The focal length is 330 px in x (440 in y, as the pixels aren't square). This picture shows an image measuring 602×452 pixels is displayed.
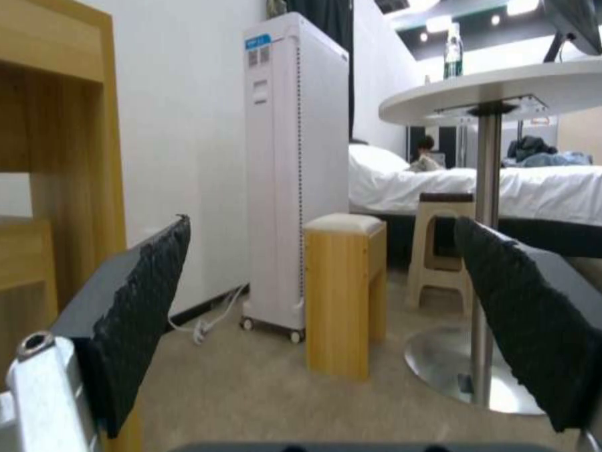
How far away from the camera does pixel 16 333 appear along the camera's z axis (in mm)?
733

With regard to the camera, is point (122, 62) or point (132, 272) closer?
point (132, 272)

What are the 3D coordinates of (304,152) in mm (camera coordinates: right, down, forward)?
(16, -237, 1398)

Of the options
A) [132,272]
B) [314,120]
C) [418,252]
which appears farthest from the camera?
[418,252]

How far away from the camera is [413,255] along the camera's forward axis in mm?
1899

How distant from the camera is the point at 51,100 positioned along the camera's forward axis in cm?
73.6

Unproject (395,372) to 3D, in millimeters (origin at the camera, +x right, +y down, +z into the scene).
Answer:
(361, 420, 1236)

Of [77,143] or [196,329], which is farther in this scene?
[196,329]

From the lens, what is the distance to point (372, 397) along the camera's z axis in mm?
1092

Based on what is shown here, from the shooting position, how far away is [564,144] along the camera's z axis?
14.700ft

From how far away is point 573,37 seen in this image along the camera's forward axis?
3.088 ft

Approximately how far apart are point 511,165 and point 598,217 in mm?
923

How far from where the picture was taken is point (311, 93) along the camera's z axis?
1.416 m

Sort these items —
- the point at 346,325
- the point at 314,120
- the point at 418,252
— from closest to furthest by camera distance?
the point at 346,325 → the point at 314,120 → the point at 418,252

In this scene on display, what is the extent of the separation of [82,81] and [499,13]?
6.624 meters

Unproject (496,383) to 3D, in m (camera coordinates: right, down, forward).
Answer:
(0.682, 0.411, 1.124)

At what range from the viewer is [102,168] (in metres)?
0.649

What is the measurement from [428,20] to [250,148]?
18.327 feet

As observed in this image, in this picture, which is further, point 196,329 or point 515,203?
point 515,203

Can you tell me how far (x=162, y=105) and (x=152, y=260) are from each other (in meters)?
1.641

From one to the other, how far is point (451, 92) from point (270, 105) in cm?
73.1

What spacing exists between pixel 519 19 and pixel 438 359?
19.441ft

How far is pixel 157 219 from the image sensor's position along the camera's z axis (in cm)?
153.9
